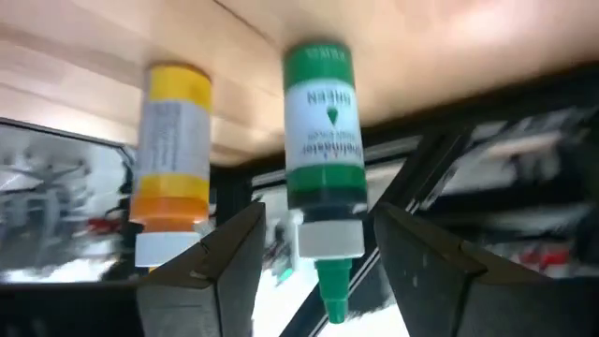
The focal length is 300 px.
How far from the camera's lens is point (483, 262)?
0.215 ft

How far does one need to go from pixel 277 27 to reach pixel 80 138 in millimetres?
195

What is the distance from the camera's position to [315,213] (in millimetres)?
124

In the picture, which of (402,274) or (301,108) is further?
(301,108)

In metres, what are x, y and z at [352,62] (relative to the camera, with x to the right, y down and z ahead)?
(0.027, -0.052, 0.151)

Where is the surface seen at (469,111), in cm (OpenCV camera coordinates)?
(11.0, -3.6, 19.4)

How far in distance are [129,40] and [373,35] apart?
10.8 cm

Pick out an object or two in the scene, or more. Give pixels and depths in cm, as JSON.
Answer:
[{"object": "green bottle", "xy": [322, 160], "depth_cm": 12.5}]

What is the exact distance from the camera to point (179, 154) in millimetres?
139

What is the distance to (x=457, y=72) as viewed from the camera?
0.561 ft

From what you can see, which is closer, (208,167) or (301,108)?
(301,108)

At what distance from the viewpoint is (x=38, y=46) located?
13.3 cm

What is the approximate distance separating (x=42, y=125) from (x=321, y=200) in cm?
21.1

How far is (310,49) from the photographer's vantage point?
138mm

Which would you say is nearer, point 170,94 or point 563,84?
point 170,94

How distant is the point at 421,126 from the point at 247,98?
0.121 meters

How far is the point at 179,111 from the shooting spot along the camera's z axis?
0.145 meters

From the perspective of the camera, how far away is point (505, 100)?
183mm
